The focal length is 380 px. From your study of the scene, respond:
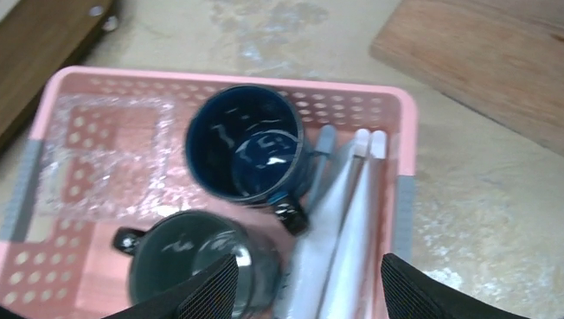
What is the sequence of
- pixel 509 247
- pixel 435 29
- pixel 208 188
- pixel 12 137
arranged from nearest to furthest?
pixel 208 188, pixel 509 247, pixel 435 29, pixel 12 137

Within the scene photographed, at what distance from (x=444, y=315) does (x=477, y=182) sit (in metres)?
0.279

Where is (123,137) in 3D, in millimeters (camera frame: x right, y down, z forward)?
(-157, -21, 388)

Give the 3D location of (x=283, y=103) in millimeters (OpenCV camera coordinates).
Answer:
(1, -41, 273)

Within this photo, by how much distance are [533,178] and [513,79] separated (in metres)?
0.090

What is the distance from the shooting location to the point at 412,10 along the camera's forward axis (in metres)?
0.359

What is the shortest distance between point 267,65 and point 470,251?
0.259 meters

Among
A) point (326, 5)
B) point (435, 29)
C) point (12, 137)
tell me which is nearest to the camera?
point (435, 29)

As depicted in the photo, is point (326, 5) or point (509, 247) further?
point (326, 5)

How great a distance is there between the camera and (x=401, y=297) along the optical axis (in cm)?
10.5

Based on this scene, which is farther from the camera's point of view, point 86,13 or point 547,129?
point 86,13

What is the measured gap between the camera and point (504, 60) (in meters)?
0.326

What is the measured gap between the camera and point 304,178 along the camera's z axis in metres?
0.298

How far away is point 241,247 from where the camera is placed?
0.824ft

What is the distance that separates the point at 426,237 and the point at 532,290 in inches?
3.66

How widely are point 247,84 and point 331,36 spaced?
0.141 meters

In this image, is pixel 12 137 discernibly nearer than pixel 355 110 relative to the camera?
No

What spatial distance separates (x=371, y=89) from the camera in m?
0.270

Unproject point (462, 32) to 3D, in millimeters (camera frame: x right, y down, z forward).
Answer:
(171, -121, 342)

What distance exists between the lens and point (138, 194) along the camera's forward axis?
28.7 cm

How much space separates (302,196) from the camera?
32.3cm

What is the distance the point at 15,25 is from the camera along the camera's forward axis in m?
0.429

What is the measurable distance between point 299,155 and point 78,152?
17.3cm
